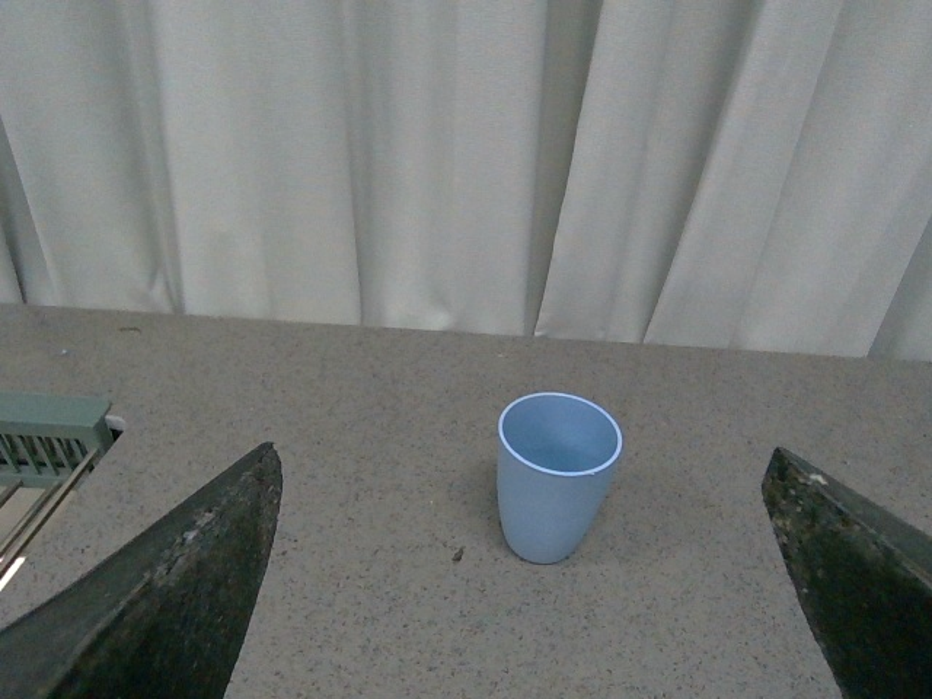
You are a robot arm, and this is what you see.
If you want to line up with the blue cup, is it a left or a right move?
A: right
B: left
A
